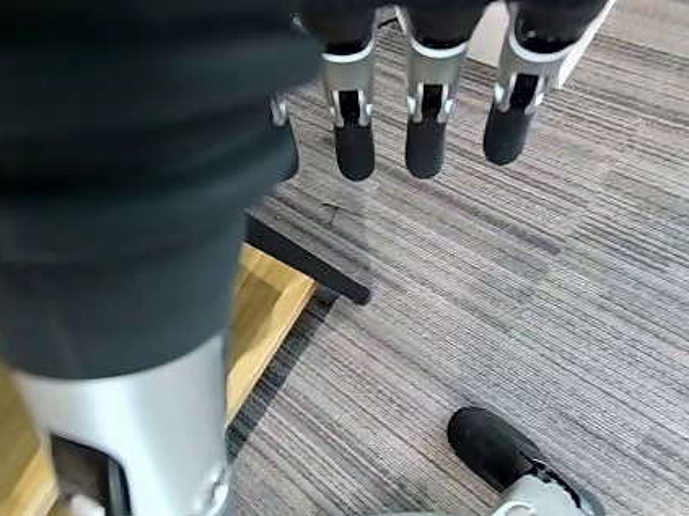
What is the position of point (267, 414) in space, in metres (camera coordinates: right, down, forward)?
(-0.103, 0.212, 0.683)

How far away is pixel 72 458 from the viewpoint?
0.060 metres

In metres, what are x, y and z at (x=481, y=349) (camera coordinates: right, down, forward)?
(0.166, 0.111, 0.619)

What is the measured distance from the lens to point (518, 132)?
0.174 metres

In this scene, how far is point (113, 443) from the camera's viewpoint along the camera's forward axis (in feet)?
0.194

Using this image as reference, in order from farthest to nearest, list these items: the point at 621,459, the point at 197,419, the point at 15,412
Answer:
1. the point at 621,459
2. the point at 15,412
3. the point at 197,419

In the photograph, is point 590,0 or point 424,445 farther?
point 424,445

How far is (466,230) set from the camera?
0.669m

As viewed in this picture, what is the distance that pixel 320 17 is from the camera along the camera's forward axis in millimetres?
75

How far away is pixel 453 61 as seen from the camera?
13.3cm

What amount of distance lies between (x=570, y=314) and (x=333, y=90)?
0.549 metres

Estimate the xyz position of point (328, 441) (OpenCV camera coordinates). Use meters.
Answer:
(-0.020, 0.236, 0.646)

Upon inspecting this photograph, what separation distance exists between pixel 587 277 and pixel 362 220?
293 millimetres

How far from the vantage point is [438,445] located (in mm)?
602

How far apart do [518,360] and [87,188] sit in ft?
2.026

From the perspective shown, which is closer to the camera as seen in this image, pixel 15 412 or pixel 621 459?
pixel 15 412

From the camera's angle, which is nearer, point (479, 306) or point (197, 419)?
point (197, 419)

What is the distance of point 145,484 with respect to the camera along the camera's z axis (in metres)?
0.064

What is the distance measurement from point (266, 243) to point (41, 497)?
27.6 cm

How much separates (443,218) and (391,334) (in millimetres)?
168

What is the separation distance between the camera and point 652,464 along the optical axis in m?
0.534

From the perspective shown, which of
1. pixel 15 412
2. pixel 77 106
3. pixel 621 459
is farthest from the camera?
pixel 621 459

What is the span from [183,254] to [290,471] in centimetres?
66.3
